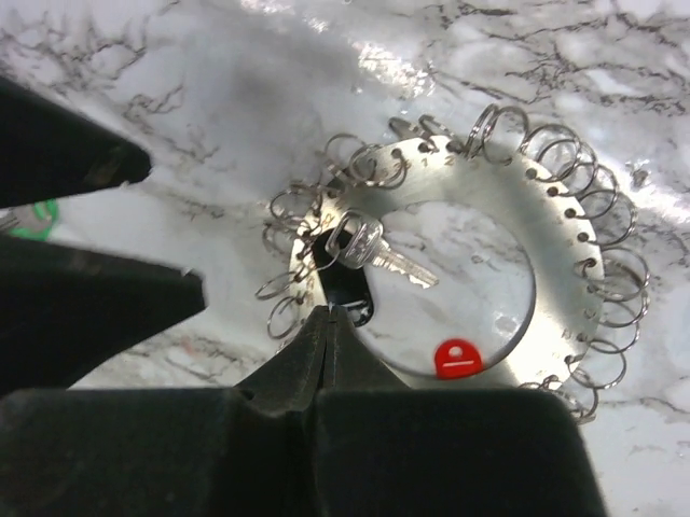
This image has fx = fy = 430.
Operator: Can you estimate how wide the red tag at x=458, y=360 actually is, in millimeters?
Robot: 21mm.
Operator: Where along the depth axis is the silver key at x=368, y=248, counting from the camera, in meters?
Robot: 0.197m.
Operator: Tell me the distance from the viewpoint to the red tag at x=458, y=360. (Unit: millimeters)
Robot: 202mm.
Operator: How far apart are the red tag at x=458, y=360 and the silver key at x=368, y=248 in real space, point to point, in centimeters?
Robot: 6.9cm.
